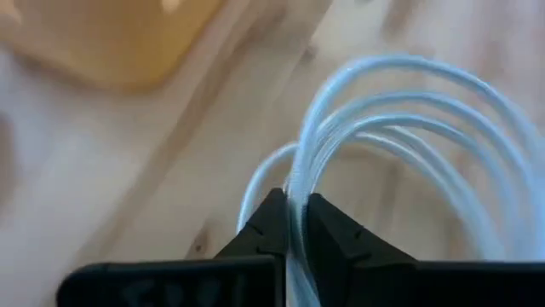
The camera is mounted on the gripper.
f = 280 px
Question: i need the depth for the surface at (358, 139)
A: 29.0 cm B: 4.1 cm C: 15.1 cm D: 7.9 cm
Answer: C

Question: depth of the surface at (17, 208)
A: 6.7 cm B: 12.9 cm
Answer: B

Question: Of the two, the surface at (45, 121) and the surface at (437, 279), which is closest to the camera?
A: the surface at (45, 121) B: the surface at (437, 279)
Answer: B

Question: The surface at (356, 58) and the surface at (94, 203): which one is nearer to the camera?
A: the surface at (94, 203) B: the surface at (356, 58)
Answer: A

